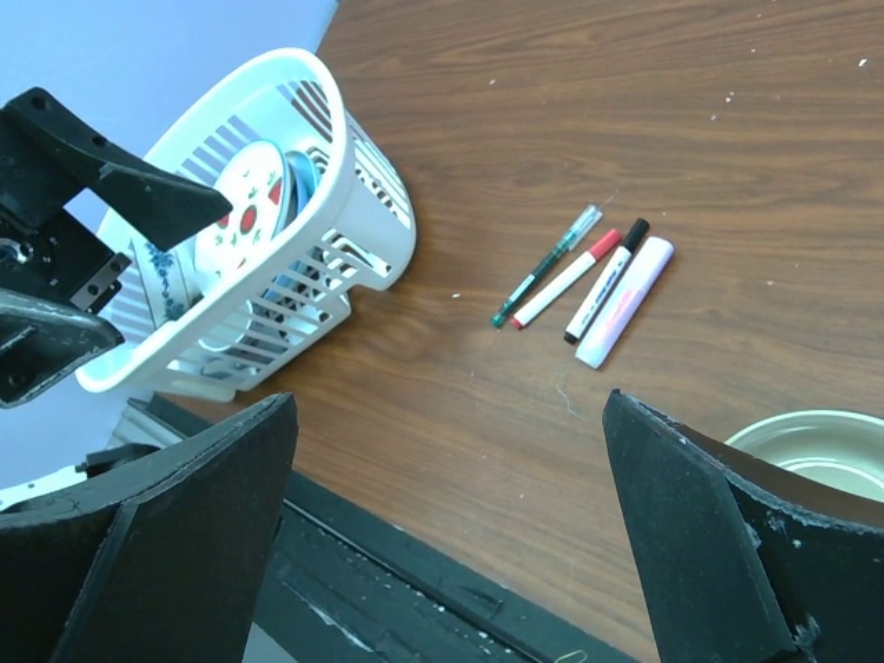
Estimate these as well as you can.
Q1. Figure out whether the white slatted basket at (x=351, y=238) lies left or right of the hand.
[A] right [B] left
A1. B

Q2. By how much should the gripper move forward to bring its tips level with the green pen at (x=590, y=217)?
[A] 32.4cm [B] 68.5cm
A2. A

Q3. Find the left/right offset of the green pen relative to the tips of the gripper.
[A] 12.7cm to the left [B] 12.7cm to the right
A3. B

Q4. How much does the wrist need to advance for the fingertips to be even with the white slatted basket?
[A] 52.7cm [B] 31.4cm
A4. B

